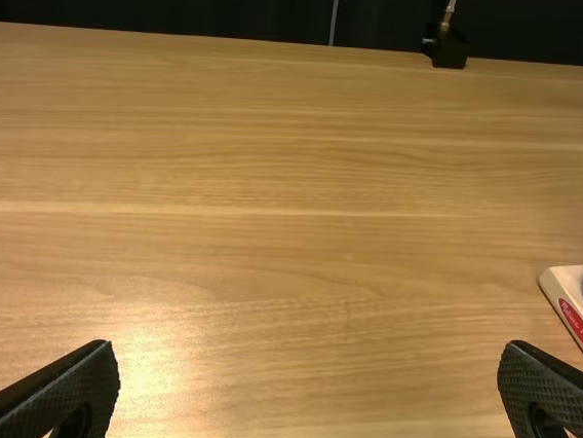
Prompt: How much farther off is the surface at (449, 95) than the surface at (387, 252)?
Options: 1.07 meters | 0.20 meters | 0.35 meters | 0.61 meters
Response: 0.20 meters

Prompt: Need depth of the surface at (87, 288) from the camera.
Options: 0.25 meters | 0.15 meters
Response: 0.25 meters

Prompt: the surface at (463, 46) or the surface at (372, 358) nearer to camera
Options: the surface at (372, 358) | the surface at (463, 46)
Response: the surface at (372, 358)

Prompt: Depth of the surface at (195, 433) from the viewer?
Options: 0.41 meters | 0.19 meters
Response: 0.19 meters

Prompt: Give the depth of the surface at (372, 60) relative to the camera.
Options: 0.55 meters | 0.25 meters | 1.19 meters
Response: 0.55 meters

